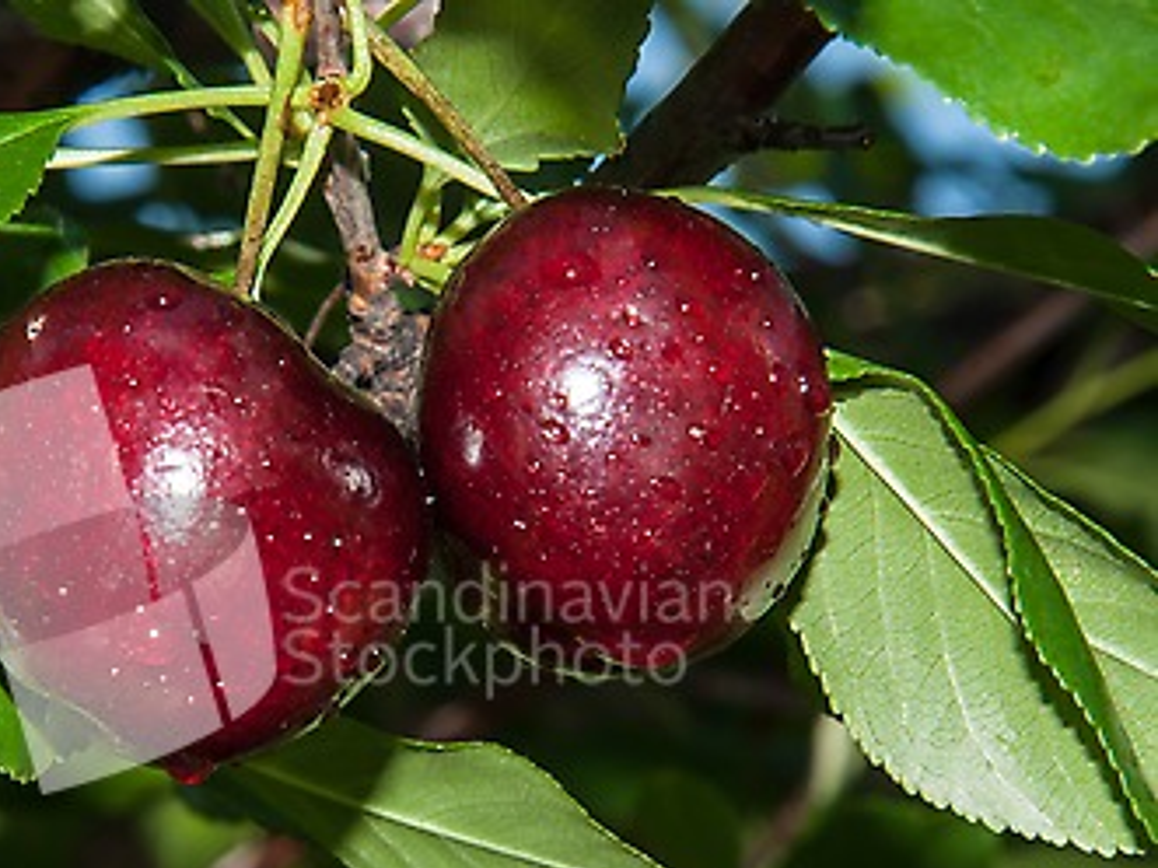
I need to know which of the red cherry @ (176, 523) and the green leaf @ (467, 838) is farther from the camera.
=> the green leaf
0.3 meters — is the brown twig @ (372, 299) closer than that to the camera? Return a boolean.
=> true
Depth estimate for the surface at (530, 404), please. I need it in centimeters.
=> 16 centimeters
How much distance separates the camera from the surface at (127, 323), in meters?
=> 0.16 meters
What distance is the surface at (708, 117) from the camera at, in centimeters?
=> 19 centimeters
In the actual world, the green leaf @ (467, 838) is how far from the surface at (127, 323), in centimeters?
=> 4 centimeters
